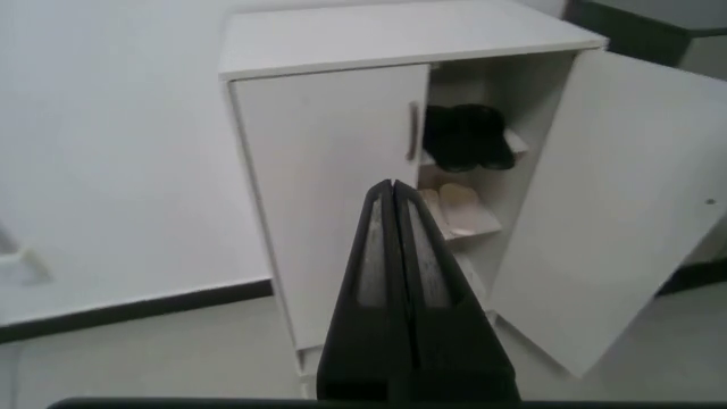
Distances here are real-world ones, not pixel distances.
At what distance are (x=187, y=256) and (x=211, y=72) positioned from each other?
0.466 meters

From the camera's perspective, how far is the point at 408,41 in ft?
1.489

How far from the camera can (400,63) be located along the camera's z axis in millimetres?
423

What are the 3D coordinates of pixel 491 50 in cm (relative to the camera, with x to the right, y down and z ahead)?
(15.1, -18.5, 43.2)

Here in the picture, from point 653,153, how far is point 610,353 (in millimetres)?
687

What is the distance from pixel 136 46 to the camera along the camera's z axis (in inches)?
23.16

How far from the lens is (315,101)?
1.413ft

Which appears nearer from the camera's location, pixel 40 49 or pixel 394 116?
pixel 394 116

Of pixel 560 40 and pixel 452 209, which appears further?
pixel 452 209

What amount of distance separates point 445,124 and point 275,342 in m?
0.665

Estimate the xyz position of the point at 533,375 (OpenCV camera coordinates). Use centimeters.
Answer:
(41.1, 40.0, 88.7)

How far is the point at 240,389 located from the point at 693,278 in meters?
1.293

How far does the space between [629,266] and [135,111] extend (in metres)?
0.841

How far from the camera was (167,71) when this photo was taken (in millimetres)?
620

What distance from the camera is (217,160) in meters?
0.742

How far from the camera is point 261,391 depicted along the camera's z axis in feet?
2.764

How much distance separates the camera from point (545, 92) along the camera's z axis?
0.575m

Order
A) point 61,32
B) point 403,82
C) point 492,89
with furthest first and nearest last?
point 492,89 > point 61,32 > point 403,82

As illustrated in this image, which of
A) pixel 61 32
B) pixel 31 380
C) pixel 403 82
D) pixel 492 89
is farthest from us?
pixel 31 380

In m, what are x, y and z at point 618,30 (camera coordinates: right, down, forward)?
(0.413, -0.288, 0.593)

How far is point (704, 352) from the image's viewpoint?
95.8 cm

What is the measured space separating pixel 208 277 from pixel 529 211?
30.26 inches

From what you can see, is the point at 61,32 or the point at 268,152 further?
the point at 61,32
